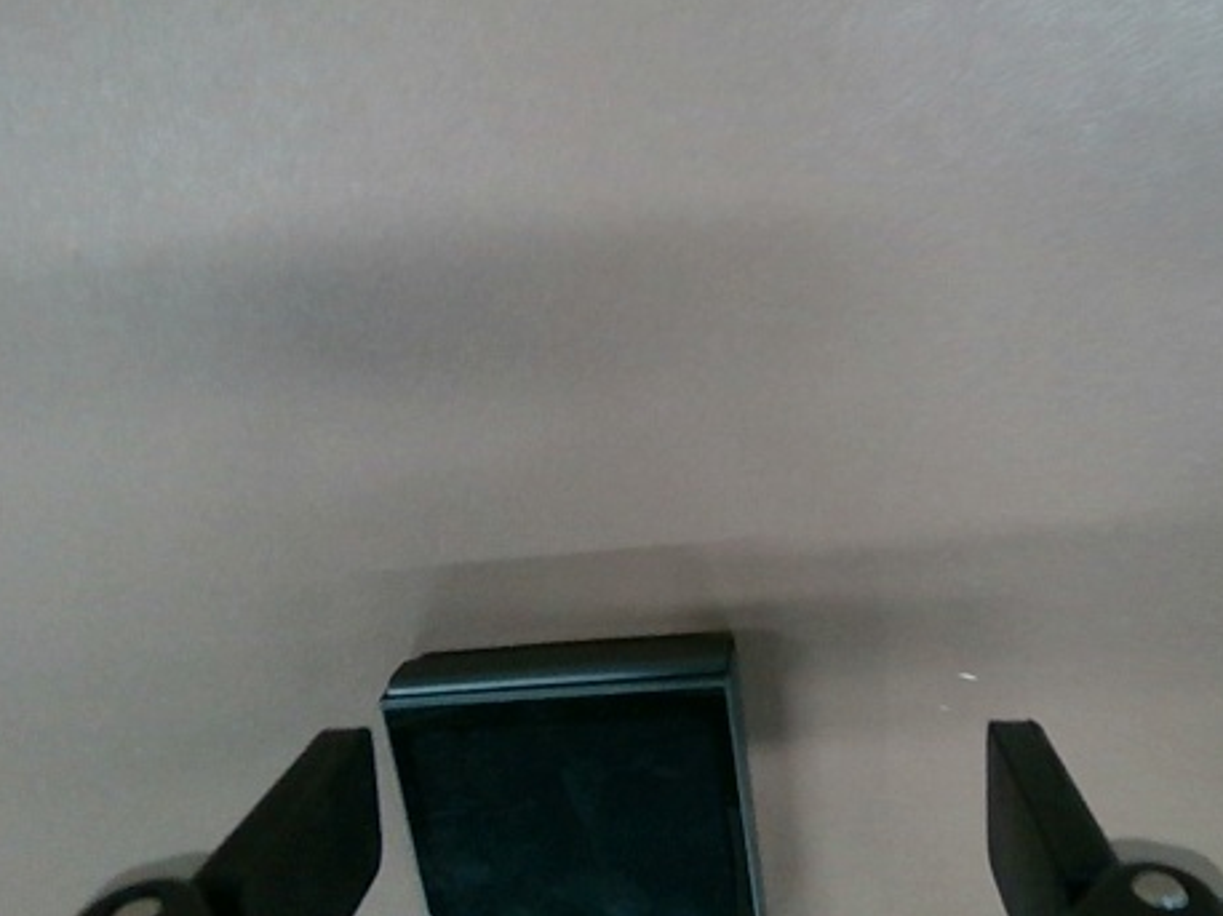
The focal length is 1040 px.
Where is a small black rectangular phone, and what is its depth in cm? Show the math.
Position in the image: (575, 791)
Edge pixels: (415, 842), (748, 815)
Size in pixels = sqrt((748 - 415)^2 + (842 - 815)^2) = 334 px
Physical size ≈ 6.8 cm
Distance from the camera = focal length * physical size / size in pixels = 1040 * 6.8 / 334 = 21.2 cm
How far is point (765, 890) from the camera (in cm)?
22.8
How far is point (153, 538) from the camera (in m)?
0.216
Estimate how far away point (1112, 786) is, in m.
0.218
